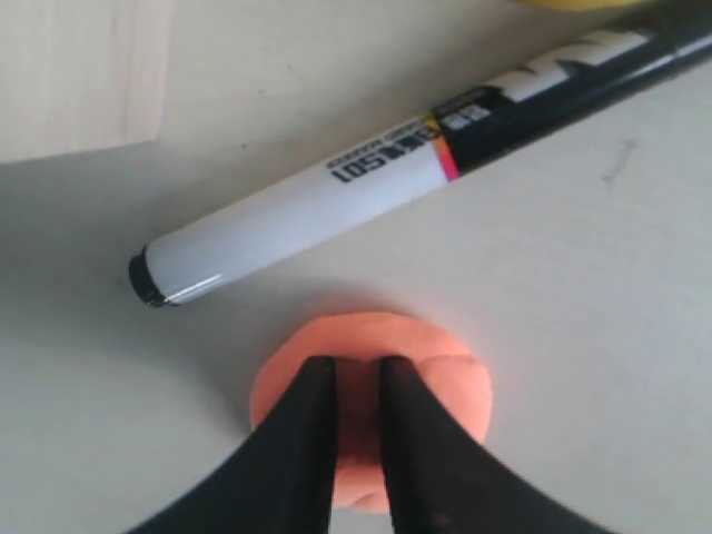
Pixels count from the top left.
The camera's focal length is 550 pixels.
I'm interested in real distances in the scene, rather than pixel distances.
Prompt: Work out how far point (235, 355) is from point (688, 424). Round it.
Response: Approximately 11 centimeters.

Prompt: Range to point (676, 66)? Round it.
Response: Approximately 10 centimeters.

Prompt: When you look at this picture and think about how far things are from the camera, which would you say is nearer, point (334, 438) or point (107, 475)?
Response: Point (334, 438).

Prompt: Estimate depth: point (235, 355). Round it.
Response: Approximately 13 centimeters.

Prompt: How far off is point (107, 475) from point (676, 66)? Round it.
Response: Approximately 16 centimeters.

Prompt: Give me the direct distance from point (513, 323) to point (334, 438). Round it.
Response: Approximately 5 centimeters.

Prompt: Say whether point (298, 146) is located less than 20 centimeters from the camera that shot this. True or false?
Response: True.

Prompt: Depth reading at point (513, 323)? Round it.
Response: Approximately 13 centimeters.

